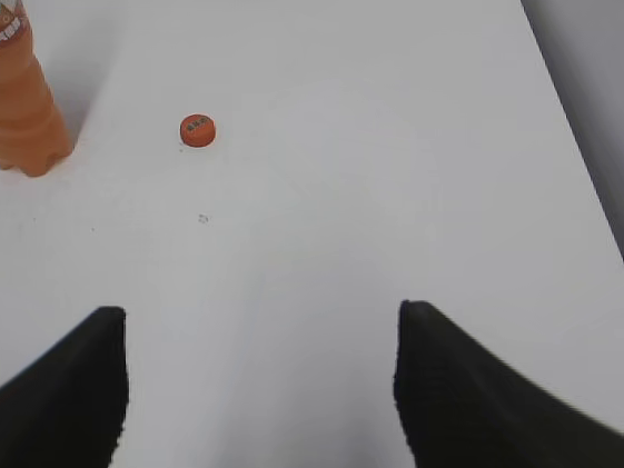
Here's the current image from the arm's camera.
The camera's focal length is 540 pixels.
Query: Find the true width of the orange cap.
Result: Roughly 2.8 centimetres.
Query: I'd like the distance from the camera to the orange cap.
Result: Close to 44.7 centimetres.
